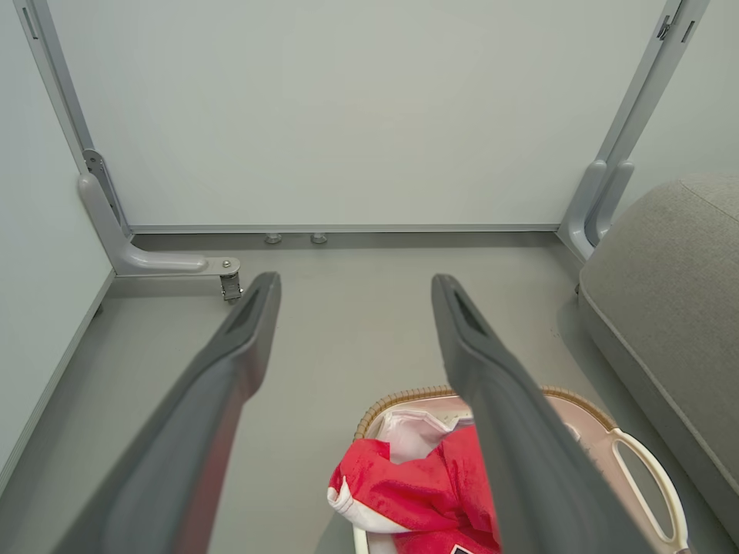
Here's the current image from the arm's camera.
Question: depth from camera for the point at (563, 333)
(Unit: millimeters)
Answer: 724 millimeters.

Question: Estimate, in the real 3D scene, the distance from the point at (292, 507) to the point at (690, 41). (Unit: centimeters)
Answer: 98.5 centimeters.

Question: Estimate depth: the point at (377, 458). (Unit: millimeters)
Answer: 349 millimeters.

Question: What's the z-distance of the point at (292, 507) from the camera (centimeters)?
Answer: 46.3 centimeters.

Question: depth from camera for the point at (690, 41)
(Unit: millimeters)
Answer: 649 millimeters.

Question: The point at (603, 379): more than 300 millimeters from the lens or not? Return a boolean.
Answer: True

